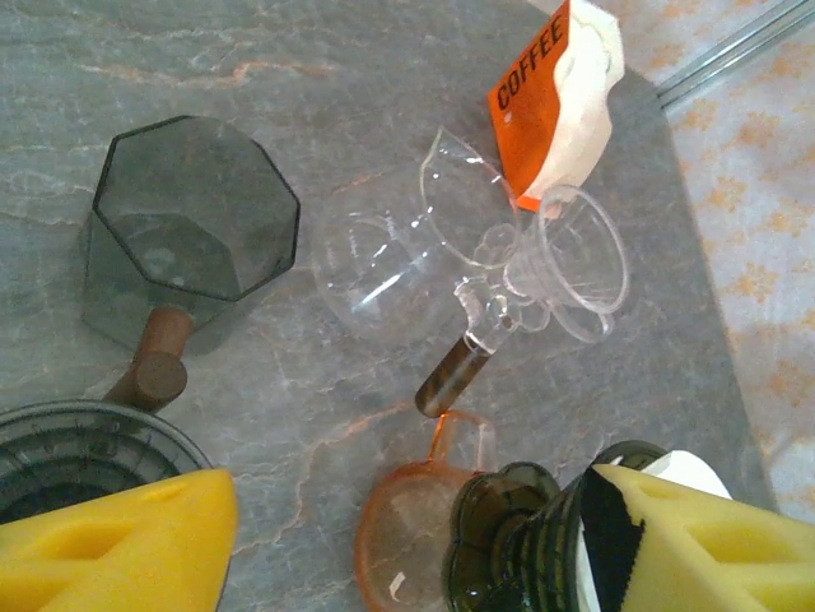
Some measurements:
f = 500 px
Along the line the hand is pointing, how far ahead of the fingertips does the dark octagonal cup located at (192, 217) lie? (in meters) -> 0.127 m
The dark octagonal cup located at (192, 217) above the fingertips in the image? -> yes
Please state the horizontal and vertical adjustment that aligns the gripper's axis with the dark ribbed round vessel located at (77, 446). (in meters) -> left 0.120 m; down 0.052 m
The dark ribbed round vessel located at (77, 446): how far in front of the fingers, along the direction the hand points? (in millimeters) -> 69 mm
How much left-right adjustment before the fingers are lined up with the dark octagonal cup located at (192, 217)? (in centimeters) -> left 8.7 cm
